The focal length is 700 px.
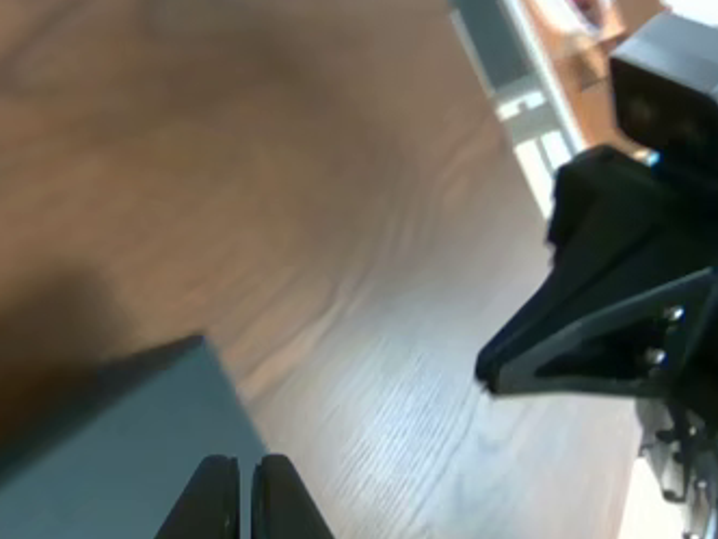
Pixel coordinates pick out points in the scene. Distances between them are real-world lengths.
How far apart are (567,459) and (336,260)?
0.42 meters

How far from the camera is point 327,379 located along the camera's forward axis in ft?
1.71

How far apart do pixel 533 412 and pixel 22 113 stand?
61.2 cm

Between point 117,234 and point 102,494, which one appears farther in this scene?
point 117,234

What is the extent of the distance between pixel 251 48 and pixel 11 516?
41.6 centimetres

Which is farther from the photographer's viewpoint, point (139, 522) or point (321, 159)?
point (321, 159)

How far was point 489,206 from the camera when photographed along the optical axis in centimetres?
84.9

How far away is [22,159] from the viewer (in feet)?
1.17

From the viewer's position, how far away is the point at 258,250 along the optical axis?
1.627 ft

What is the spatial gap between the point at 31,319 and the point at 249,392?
0.16m

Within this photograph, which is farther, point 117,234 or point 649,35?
point 117,234

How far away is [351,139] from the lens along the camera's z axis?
2.097 feet

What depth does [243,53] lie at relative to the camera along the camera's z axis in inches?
21.31

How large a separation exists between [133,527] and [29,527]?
0.04 meters

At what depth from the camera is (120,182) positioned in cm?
40.8

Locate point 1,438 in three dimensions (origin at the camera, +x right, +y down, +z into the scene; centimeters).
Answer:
(-16.8, 8.0, 31.0)

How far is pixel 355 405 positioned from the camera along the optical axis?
0.54m

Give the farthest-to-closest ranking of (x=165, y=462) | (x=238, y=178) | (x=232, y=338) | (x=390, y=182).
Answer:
(x=390, y=182) → (x=238, y=178) → (x=232, y=338) → (x=165, y=462)

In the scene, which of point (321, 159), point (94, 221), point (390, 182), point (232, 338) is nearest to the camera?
point (94, 221)

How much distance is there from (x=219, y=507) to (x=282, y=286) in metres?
0.43

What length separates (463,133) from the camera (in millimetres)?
851

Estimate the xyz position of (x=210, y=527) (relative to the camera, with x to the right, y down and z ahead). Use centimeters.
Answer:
(-1.5, 2.6, 7.1)

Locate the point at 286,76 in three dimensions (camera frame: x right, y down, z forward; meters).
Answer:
(-0.062, -0.161, 0.581)
